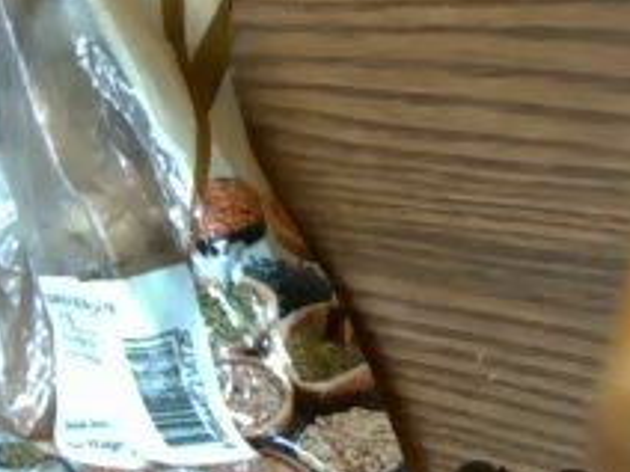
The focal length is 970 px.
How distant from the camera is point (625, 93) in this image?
5.71 inches

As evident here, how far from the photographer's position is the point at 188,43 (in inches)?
7.80

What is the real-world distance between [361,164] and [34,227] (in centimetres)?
6.6

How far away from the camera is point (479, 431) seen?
0.177m

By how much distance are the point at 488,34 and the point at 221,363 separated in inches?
2.98

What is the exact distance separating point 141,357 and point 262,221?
3.2 cm

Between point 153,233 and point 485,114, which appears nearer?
point 485,114

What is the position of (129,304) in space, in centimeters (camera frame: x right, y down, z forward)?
(-3.2, 1.2, 18.7)

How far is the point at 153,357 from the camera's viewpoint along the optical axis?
0.608 feet

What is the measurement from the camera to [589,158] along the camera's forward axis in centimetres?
15.1

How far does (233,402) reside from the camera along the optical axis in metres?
0.182

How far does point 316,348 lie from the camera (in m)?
0.182

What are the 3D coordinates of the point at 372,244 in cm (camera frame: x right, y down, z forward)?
(1.2, 0.2, 18.6)

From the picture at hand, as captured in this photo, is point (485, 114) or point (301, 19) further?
point (301, 19)

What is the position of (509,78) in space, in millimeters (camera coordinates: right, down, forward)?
(33, -27, 159)

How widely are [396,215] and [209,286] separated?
0.117ft

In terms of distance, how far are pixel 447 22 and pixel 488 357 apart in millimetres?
60

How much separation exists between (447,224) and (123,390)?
0.069m

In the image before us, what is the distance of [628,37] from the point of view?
0.143m

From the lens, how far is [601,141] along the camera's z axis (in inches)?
5.87
